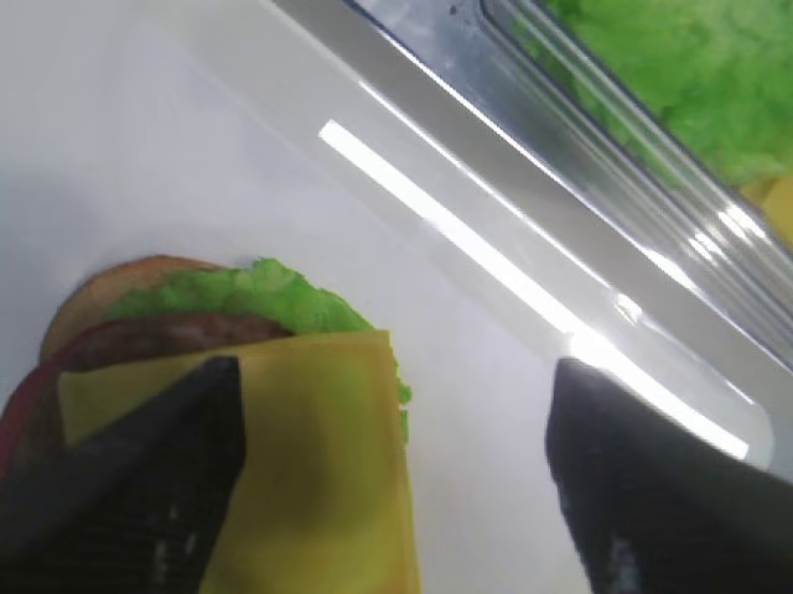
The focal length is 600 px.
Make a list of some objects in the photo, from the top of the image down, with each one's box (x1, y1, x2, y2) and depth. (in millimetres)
1. clear plastic tray: [353, 0, 793, 369]; 194 mm
2. green lettuce leaf: [546, 0, 793, 184]; 192 mm
3. green lettuce leaf: [108, 259, 373, 334]; 192 mm
4. brown meat patty: [0, 313, 292, 479]; 171 mm
5. yellow cheese slice: [59, 332, 420, 594]; 171 mm

